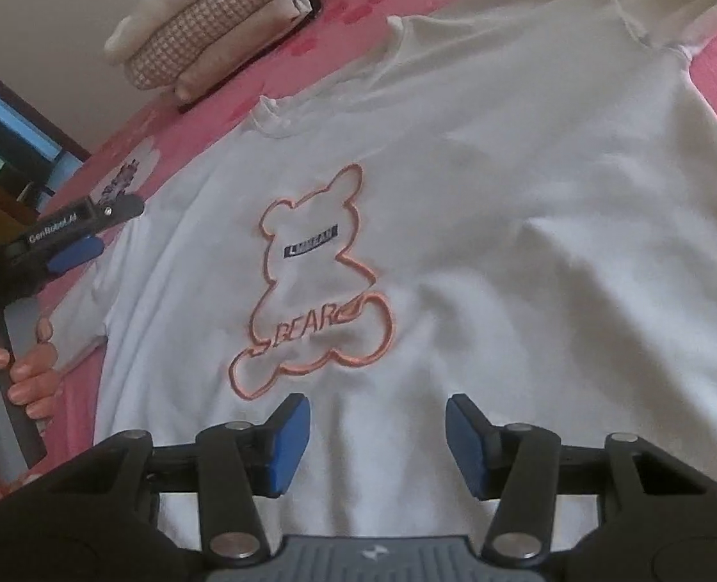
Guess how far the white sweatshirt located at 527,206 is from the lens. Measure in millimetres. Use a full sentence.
The distance from the camera to the white sweatshirt located at 527,206 is 257 millimetres.
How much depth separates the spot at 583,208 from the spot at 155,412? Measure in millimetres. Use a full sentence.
Compared with the spot at 583,208, the spot at 155,412 is farther from the lens by 141 millimetres.
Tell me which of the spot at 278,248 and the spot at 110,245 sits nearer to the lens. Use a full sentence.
Of the spot at 278,248 and the spot at 110,245, the shallower in depth is the spot at 278,248.
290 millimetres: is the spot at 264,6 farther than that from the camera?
Yes.
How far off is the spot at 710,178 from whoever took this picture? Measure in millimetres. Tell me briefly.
The spot at 710,178 is at a depth of 193 millimetres.
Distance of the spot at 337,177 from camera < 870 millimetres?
Yes.
